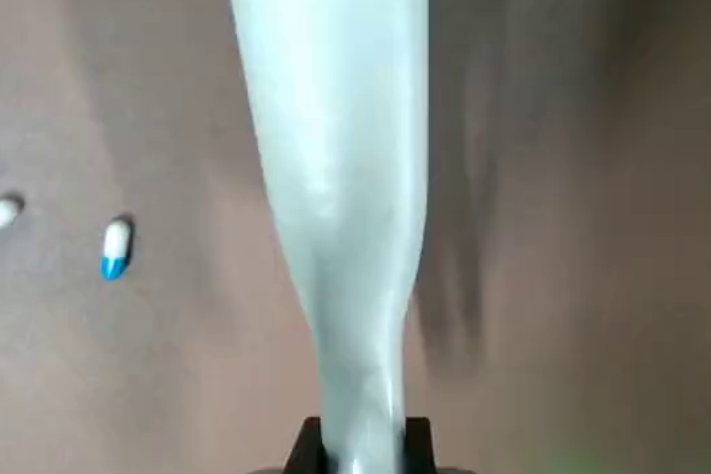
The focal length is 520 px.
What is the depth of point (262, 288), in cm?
20.3
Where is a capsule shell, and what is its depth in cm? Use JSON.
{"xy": [117, 236], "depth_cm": 17.6}
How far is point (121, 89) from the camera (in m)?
0.16
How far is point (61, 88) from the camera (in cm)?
15.1
